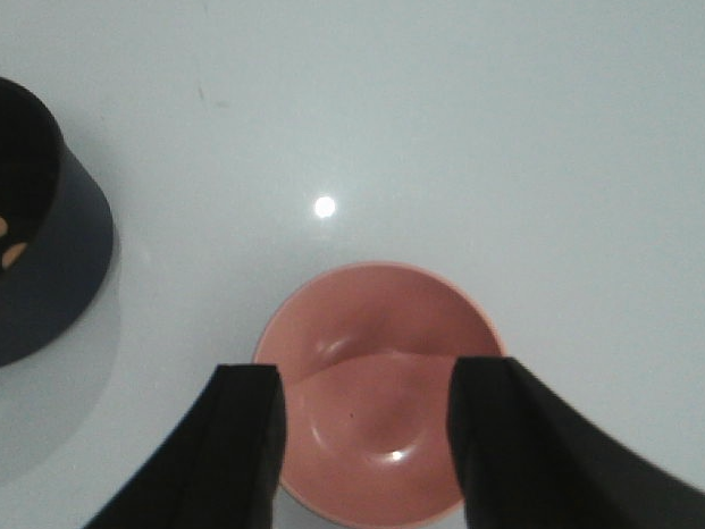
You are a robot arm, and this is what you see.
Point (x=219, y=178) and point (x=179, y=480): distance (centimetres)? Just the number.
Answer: 36.3
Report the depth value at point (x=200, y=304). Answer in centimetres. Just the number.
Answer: 37.8
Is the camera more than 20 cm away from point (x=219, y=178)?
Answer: Yes.
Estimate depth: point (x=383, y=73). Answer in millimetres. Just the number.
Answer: 461
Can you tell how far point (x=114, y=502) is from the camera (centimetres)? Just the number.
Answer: 7.6
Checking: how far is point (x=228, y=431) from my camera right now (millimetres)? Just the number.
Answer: 90
